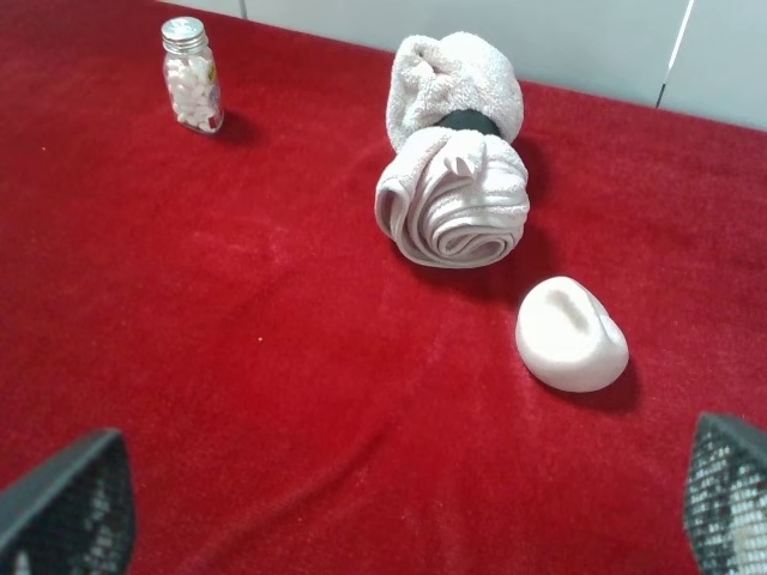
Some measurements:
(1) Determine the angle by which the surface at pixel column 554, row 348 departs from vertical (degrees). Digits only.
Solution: 56
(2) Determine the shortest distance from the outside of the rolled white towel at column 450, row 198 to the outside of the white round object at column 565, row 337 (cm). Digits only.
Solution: 3.8
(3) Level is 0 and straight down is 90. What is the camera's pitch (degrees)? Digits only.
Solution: 50
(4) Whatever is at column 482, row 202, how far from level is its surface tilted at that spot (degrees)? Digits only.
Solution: 41
